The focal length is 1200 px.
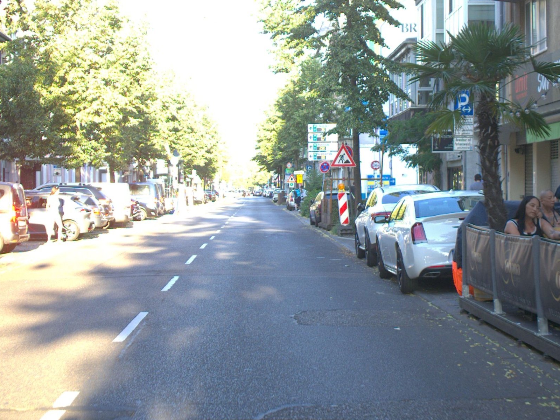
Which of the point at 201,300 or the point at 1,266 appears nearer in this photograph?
the point at 201,300

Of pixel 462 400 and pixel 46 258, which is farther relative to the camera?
pixel 46 258

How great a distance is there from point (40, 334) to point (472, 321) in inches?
197

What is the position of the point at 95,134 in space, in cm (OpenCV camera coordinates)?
(-811, -331, 5257)

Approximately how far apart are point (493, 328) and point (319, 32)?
28.1 metres

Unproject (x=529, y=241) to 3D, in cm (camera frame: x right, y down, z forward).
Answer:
(238, 30, 1151)

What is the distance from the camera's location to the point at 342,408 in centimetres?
849

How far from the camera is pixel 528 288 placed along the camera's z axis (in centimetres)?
1154

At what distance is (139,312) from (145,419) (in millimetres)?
7107

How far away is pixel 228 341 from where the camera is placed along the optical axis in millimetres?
12140

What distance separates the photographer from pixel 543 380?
980 cm

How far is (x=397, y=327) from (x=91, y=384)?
16.7 ft

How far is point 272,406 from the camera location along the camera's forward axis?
27.6ft

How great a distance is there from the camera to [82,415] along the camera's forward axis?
26.8 feet

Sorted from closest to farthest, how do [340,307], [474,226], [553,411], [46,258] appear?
[553,411] < [474,226] < [340,307] < [46,258]

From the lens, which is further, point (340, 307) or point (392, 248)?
point (392, 248)

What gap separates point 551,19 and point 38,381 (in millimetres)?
24182

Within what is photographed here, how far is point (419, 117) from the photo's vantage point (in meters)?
45.5

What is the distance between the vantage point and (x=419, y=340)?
40.8ft

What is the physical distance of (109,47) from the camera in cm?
5066

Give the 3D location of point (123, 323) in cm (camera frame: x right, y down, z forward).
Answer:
(-180, 130, 1373)

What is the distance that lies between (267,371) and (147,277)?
10958 mm

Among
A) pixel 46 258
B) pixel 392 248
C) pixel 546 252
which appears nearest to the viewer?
pixel 546 252
